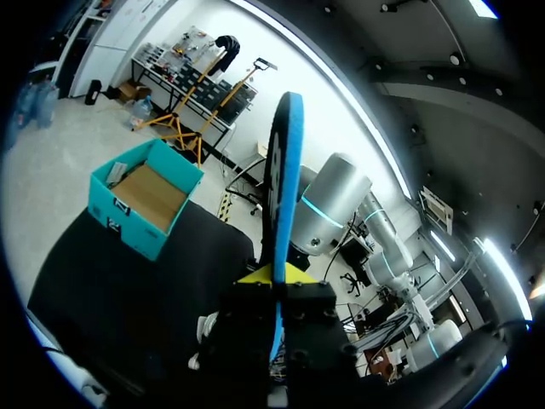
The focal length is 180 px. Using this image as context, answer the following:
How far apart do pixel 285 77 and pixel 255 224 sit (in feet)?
8.603

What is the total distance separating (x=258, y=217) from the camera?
2.933 meters

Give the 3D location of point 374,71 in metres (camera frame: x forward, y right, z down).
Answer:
(2.397, 1.894, -2.504)

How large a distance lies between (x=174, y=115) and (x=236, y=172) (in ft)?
5.528

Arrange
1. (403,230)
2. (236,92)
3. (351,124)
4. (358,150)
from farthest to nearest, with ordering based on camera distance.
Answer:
(403,230) > (358,150) > (351,124) > (236,92)

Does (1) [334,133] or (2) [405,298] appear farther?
(1) [334,133]

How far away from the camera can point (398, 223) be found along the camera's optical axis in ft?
15.850

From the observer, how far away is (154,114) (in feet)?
8.375

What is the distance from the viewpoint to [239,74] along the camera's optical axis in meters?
2.535

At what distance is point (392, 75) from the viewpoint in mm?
2012

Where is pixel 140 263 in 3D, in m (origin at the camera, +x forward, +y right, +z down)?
(0.391, -0.400, 0.185)

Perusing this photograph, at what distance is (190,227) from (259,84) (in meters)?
2.947

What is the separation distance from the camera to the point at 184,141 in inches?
99.48

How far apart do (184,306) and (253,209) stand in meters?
2.619

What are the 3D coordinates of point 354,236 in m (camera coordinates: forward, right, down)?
(4.280, 2.032, 0.922)

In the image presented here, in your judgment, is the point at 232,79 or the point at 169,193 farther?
the point at 232,79

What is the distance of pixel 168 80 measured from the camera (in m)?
2.078

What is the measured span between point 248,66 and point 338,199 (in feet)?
10.743

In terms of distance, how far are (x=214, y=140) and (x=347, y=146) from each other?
2712 millimetres

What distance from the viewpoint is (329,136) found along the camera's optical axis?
3.359 metres

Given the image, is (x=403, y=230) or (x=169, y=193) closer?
(x=169, y=193)

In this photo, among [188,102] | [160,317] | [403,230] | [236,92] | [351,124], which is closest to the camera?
[160,317]

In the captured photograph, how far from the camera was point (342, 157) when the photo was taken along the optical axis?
288mm
